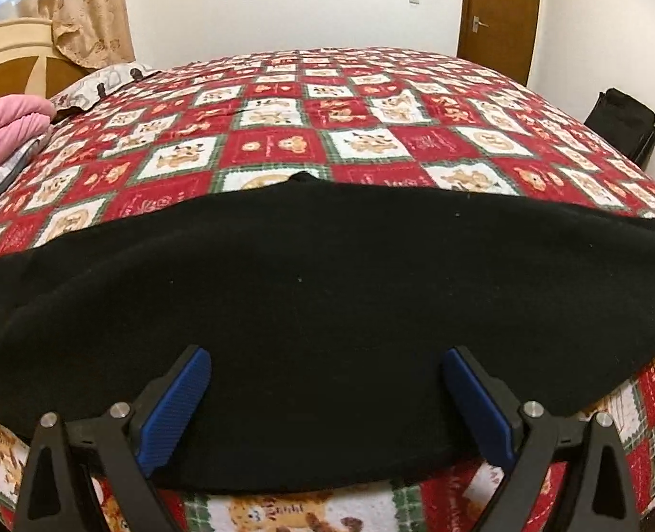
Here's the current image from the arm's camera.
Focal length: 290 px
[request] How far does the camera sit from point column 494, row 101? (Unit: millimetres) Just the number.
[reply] 467
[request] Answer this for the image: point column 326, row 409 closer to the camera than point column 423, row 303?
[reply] Yes.
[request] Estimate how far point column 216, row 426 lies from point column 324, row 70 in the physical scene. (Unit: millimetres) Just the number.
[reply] 727
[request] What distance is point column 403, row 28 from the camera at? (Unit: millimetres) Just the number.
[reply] 1661
